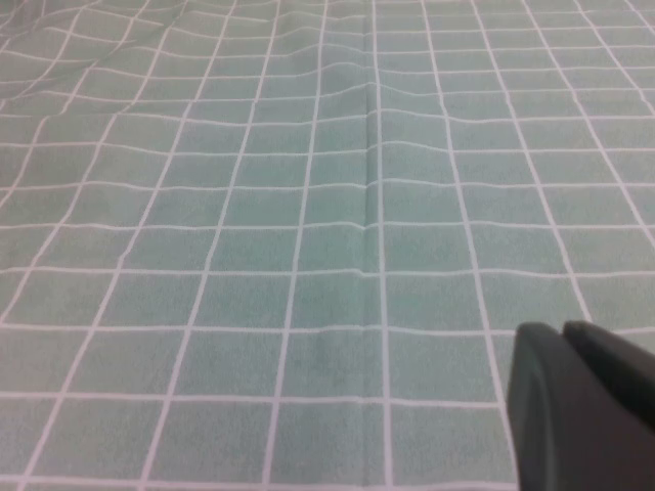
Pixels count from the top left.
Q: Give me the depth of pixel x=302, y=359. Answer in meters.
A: around 0.279 m
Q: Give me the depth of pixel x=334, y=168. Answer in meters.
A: around 0.392 m
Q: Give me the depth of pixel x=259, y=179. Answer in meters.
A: around 0.389 m
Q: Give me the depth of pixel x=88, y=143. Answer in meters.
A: around 0.426 m
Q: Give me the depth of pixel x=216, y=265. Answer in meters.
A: around 0.330 m
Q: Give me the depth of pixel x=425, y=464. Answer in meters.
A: around 0.238 m
